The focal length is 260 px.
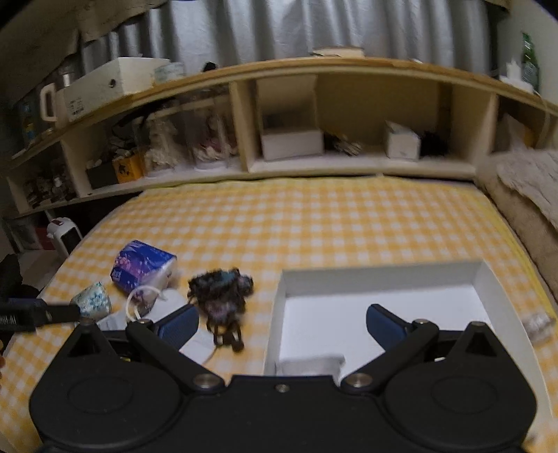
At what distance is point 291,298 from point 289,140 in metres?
0.49

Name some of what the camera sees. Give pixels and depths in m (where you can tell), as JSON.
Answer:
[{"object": "small shiny wrapper", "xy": [539, 320]}, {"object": "beige blanket", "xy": [522, 188]}, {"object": "white heater", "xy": [64, 237], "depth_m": 0.657}, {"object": "white tray", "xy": [343, 319], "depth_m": 0.325}, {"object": "grey packet", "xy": [311, 364], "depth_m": 0.259}]

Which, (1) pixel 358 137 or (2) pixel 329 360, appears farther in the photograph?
(1) pixel 358 137

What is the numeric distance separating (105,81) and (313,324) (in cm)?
76.5

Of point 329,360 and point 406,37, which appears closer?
point 329,360

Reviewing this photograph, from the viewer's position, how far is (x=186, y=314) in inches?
4.70

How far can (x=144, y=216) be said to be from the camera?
577 mm

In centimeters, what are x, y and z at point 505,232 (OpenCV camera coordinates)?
(47.7, -1.8, 40.7)

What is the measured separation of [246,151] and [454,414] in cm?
67.5

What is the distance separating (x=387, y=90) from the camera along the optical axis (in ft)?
2.25

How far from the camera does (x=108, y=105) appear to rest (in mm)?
553

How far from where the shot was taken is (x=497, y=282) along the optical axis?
0.882 feet

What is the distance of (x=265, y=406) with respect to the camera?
52mm

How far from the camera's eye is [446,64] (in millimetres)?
615

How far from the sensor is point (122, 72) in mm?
474

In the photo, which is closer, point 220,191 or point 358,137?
point 220,191

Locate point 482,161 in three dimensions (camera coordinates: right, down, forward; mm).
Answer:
(539, -216, 529)

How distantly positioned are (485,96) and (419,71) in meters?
0.24
